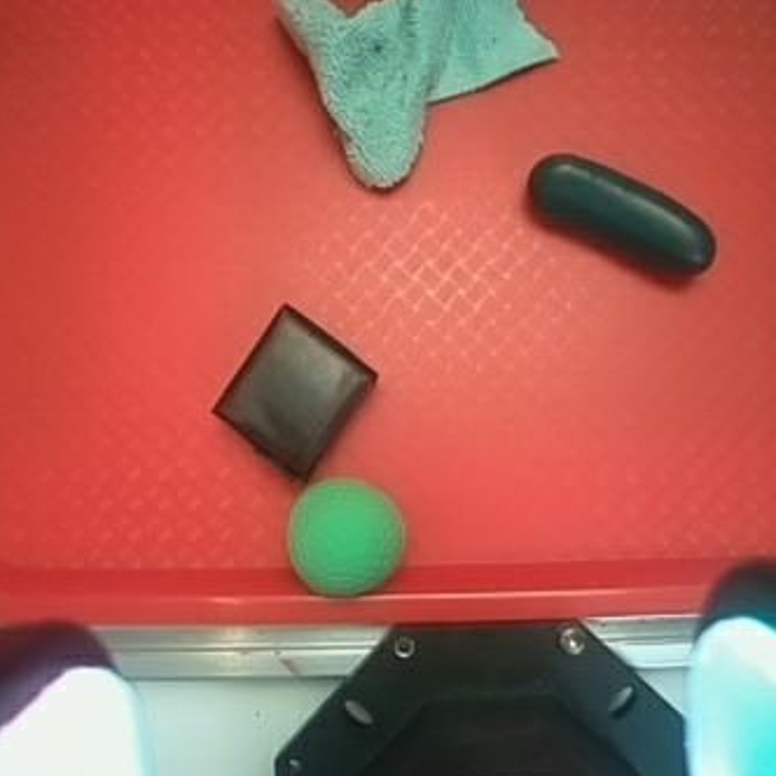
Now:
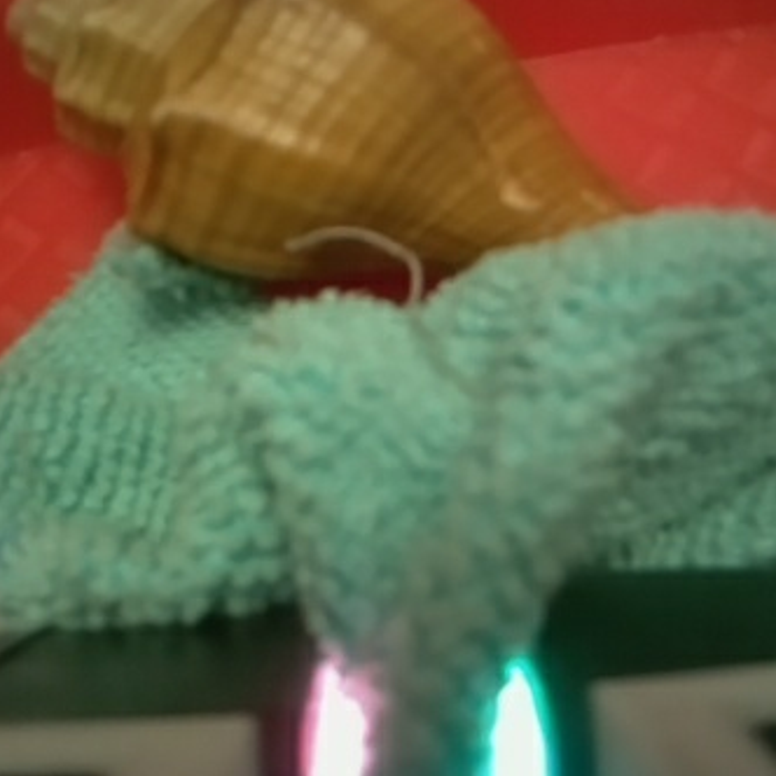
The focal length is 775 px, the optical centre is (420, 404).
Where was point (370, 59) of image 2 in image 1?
out of view
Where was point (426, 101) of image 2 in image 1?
out of view
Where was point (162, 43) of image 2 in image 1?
out of view
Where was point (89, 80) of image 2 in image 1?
out of view
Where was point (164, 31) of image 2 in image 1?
out of view
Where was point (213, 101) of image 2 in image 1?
out of view
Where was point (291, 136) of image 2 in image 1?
out of view
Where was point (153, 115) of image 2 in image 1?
out of view
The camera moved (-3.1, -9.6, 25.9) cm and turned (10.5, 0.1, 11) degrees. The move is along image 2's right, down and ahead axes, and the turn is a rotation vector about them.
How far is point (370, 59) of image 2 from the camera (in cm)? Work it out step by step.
Same point in image 1: out of view, so can't triangulate
Depth ≈ 5.8 cm
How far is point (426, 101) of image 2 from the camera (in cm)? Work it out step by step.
Same point in image 1: out of view, so can't triangulate
Depth ≈ 6.0 cm
